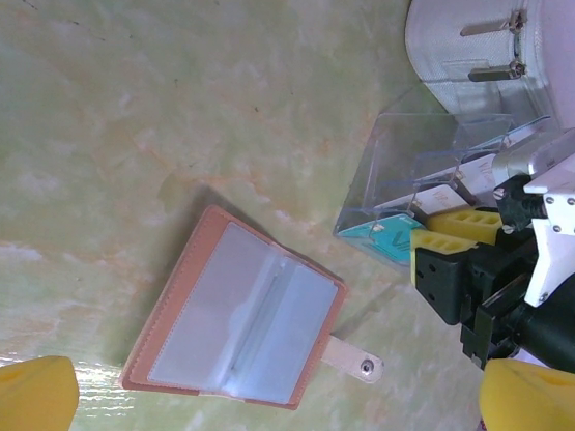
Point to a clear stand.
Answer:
[428, 148]

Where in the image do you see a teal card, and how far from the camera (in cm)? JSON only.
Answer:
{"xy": [389, 236], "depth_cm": 31.8}

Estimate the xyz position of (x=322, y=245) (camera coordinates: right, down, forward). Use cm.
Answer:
(2.6, 2.2, 30.6)

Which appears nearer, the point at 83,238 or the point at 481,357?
the point at 83,238

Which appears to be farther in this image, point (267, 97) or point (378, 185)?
point (378, 185)

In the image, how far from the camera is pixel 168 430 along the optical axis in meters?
0.240

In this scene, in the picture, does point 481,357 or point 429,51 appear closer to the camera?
point 481,357

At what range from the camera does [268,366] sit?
0.908 ft

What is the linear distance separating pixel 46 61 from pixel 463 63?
10.73 inches

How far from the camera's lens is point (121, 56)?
7.27 inches

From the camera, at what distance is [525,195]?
19.7cm

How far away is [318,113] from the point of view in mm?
278

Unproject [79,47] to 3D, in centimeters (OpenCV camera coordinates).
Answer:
(-9.0, -7.2, 17.2)

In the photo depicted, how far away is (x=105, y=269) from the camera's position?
0.197m

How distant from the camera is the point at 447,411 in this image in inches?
21.59

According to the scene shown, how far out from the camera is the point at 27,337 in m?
0.178

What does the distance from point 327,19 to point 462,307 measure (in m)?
0.205

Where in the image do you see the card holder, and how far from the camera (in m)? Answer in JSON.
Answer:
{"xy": [235, 324], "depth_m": 0.248}

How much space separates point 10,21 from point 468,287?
0.868ft

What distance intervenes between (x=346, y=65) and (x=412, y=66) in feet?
0.271
